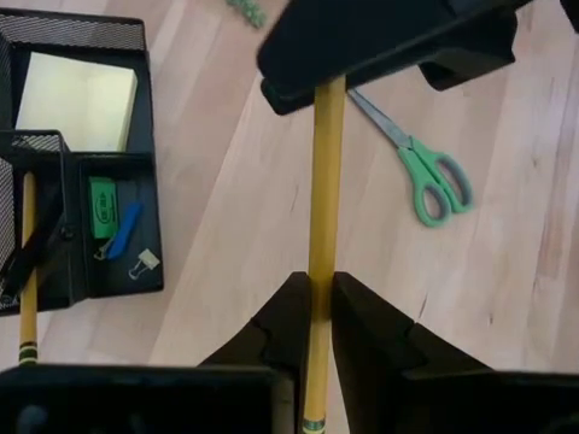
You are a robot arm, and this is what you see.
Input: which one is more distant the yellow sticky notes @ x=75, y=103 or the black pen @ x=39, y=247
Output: yellow sticky notes
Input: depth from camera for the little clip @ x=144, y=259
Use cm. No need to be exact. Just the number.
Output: 31
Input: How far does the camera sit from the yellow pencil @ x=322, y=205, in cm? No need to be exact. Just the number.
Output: 9
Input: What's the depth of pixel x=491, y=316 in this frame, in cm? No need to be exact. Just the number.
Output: 42
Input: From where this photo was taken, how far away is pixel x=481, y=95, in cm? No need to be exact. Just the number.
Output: 46
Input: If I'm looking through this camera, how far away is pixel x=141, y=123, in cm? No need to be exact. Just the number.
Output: 33
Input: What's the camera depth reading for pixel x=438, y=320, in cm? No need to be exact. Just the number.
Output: 40
